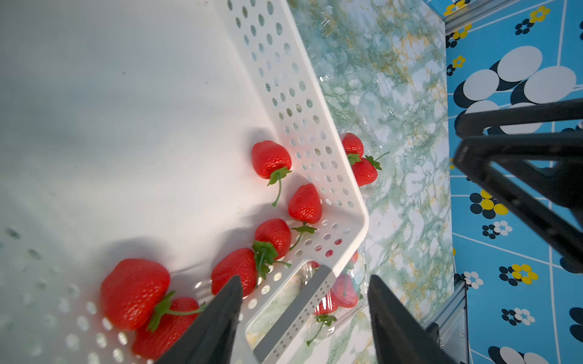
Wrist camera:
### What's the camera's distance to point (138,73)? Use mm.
167 mm.

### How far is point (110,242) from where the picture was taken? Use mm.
155 mm.

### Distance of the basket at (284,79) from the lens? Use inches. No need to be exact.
8 in.

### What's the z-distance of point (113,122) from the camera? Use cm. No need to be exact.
16 cm.

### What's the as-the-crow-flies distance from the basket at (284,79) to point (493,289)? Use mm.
782 mm.

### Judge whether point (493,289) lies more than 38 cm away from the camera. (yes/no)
Yes.

